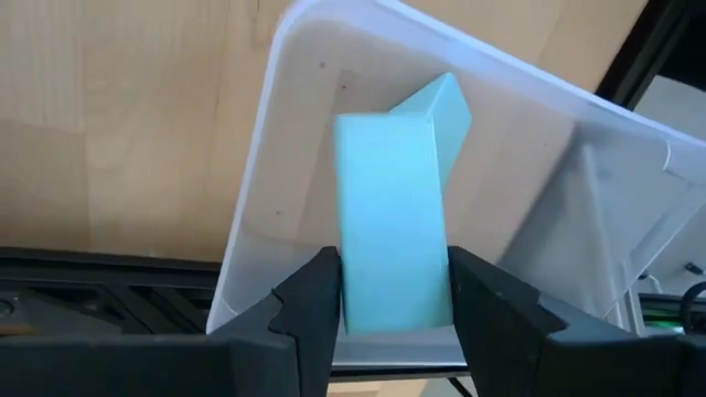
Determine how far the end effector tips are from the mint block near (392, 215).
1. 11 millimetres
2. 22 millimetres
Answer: 2
